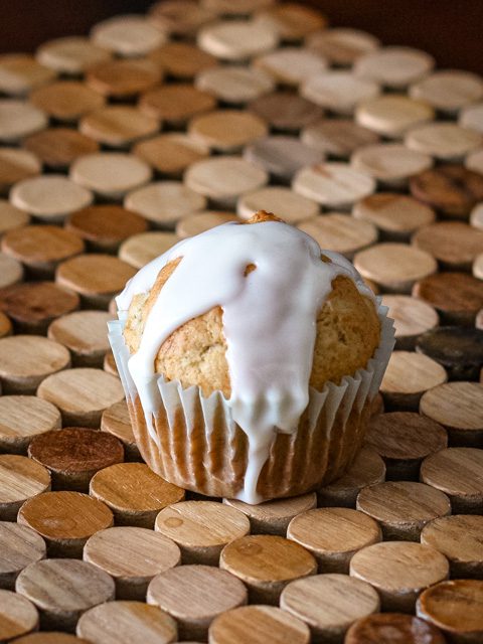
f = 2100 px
1. In terms of distance to the camera, which is greater: the round wood slice at (195, 596) or the surface at (27, 335)?
the surface at (27, 335)
2. depth of the cupcake at (251, 361)
Measure in millimeters. No need to be exact. Spell it out.
four hundred ninety-one millimetres
3. The light wood circle at (63, 590) — depth (millimeters)? No need to be exact. Spell it out.
four hundred eighty millimetres
4. How far away from the viewer does the fluted paper liner at (223, 444) sit (millimeters)? No need to be exact. Spell it out.
five hundred three millimetres
5. Compute the depth of the surface at (398, 545) in camera coordinates. Measure in millimeters. No need to be exact. Spell it out.
four hundred ninety-six millimetres
